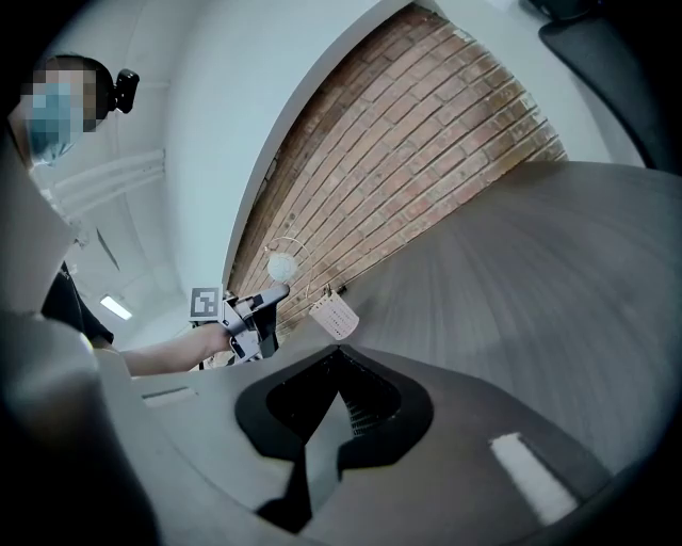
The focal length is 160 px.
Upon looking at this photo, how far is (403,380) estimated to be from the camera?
0.206 feet

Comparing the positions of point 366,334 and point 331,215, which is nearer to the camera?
point 366,334

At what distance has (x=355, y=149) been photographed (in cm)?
50.9

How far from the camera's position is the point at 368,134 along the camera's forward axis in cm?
46.5

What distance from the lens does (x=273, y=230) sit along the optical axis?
0.877 meters

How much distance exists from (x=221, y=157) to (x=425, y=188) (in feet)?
3.144

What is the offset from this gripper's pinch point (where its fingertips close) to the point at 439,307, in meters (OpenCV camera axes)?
(0.159, 0.009, 0.118)

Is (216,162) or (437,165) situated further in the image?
(216,162)

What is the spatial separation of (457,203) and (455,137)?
0.712ft

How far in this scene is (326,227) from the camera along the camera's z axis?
0.720 meters

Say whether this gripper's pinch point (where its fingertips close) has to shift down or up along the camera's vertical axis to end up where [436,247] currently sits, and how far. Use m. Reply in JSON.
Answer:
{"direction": "up", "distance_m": 0.105}

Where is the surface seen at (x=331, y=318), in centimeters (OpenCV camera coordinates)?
(-2.3, 11.8, 36.3)

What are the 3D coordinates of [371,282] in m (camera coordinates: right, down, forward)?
(0.105, 0.051, 0.564)

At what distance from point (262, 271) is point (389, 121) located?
1144 millimetres

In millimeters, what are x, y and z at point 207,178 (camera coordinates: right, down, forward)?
(-812, -537, 728)

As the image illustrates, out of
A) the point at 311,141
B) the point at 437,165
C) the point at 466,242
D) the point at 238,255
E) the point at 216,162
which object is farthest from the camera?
the point at 238,255

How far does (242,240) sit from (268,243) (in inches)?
11.23

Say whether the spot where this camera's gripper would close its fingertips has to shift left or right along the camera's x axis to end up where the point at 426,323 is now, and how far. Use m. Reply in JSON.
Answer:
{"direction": "right", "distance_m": 0.135}

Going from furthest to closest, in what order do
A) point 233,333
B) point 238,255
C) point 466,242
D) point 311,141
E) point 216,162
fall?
point 238,255
point 216,162
point 311,141
point 466,242
point 233,333

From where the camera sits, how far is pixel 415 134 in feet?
1.338

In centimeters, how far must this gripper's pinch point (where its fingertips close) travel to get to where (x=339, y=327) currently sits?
27.5

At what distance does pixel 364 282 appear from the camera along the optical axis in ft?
2.016

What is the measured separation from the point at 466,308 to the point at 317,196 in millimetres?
664

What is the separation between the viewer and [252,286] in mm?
1309

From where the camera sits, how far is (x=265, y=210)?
82.6cm

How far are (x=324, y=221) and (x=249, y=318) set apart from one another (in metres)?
0.540
